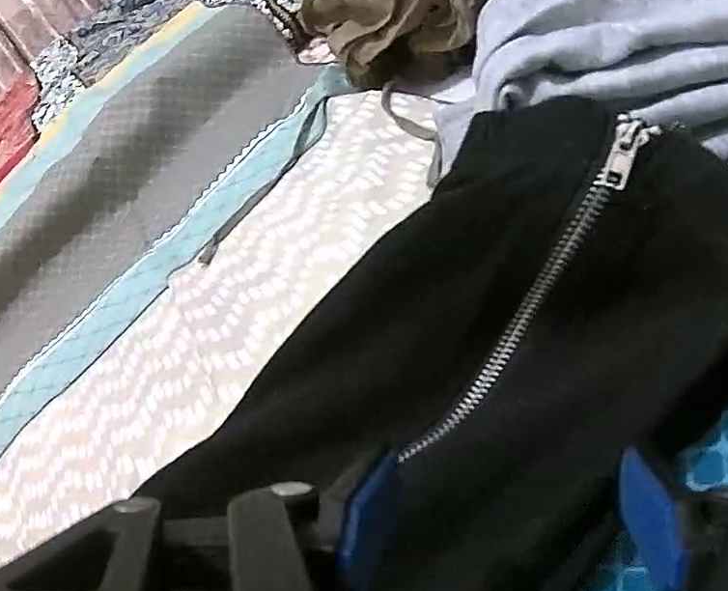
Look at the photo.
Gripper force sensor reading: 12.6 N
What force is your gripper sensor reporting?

12.6 N

What's the as-the-crow-flies distance from the silver zipper at (550, 268) to the point at (134, 470)? [mm] No need to be exact.

About 259 mm.

How far is the point at (140, 433) from where the picture was taken? [mm] No need to be exact.

About 398 mm.

Could you check which is nearer to the camera, the point at (596, 204) or the point at (134, 470)?

The point at (596, 204).

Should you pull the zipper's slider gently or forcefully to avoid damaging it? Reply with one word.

Gently

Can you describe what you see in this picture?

A black fabric item with a metal fastening lies among other cloths with various colours and patterns, with parts of a gripper visible at the bottom.

Depth estimate for the silver zipper at (550, 268), please. [mm] No need to be exact.

About 232 mm.

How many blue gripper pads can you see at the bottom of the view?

There are two blue pads.

